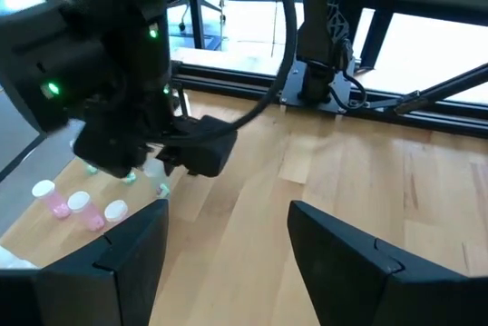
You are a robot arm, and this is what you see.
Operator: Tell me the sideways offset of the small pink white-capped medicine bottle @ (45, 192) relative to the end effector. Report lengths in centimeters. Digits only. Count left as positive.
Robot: 21.3
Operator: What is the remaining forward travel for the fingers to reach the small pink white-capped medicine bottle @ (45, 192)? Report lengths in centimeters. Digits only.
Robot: 24.6
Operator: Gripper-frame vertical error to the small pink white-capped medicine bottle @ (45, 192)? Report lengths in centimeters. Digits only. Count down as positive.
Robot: 10.5
